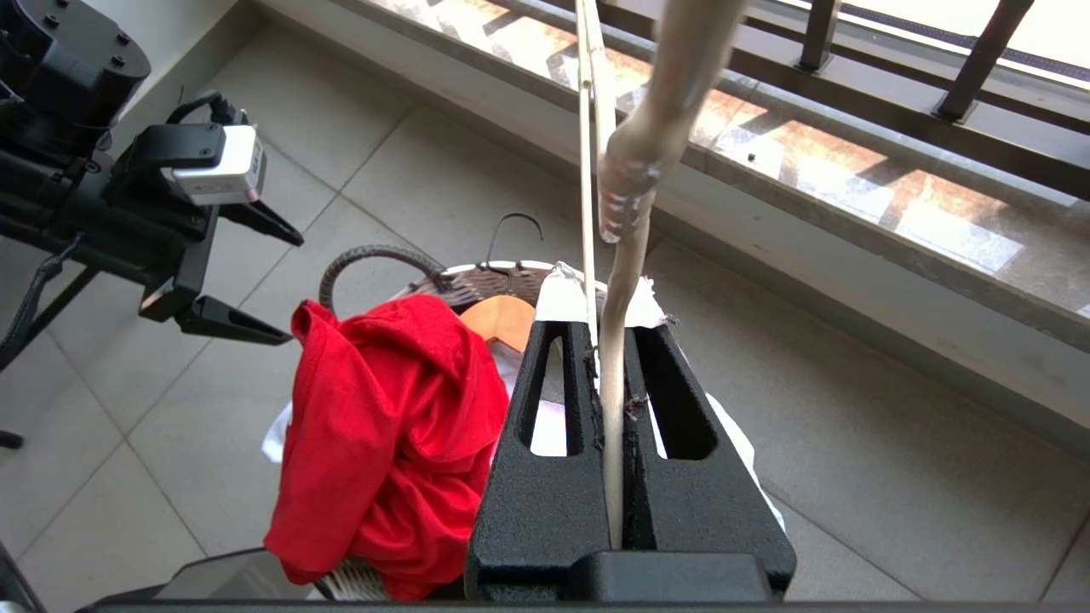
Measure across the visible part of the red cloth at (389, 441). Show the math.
Physical size ≈ 20.8 cm
Edges: (374, 566), (408, 298)
Apparent size = √((408 - 374)² + (566 - 298)²) = 270 px
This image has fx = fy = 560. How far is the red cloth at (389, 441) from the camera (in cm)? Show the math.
Depth = focal length · physical size / apparent size = 560 · 20.8 / 270 = 43.1 cm
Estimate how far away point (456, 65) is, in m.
0.866
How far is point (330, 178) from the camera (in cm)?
113.7
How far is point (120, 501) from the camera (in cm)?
98.1
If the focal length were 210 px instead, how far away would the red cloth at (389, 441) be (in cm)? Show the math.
Depth = focal length · physical size / apparent size = 210 · 20.8 / 270 = 16.2 cm
